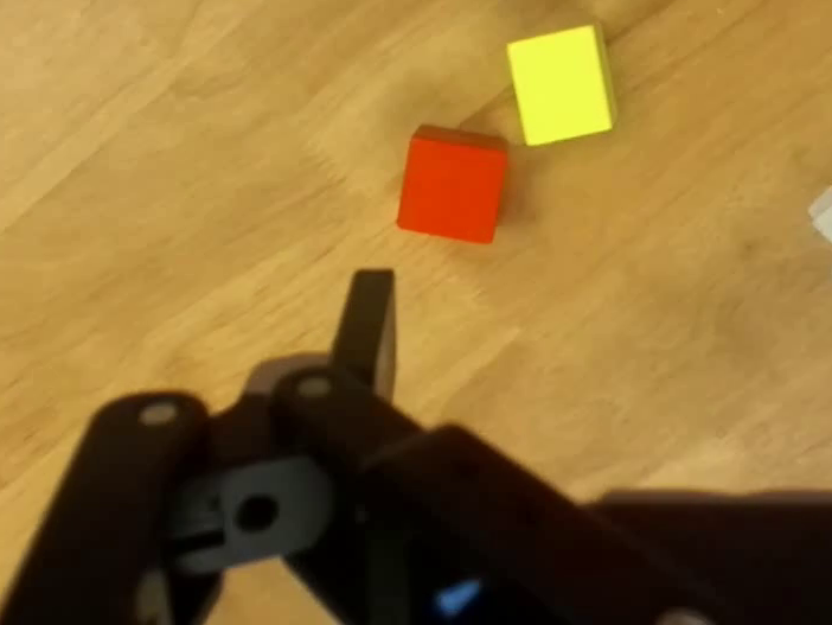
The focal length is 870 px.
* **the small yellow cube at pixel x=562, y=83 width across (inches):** 1.2
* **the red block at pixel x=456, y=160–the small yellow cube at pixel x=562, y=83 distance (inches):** 1.7
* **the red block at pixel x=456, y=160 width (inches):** 1.3
